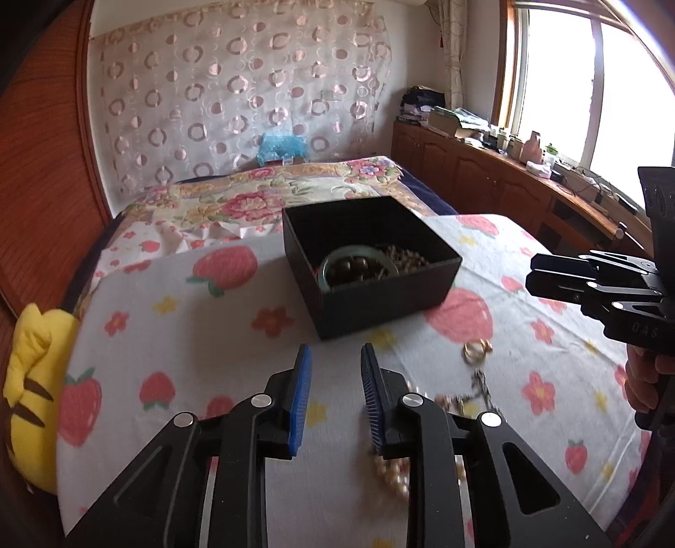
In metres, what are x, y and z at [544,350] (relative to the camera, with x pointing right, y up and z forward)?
(0.211, -0.065, 0.196)

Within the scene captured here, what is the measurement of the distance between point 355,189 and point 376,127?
1.199 meters

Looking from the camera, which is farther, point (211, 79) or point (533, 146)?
point (211, 79)

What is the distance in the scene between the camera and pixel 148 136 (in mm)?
1287

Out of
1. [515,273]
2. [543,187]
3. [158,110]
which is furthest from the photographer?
[158,110]

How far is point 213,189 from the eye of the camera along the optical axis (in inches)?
42.89

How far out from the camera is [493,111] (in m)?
1.335

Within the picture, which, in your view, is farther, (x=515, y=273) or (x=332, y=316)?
(x=515, y=273)

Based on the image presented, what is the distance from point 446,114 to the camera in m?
1.363

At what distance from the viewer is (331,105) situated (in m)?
1.659

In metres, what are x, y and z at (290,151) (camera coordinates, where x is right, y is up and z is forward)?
(-0.351, 1.004, 1.727)

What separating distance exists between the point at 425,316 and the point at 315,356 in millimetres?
108

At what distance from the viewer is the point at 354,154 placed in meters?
1.965

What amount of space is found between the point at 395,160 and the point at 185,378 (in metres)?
2.353

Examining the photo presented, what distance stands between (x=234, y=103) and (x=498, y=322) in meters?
2.019

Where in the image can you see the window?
(591,80)

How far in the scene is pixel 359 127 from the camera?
6.015 feet

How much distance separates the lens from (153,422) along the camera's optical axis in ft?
0.450

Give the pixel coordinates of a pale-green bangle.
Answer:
(357, 258)
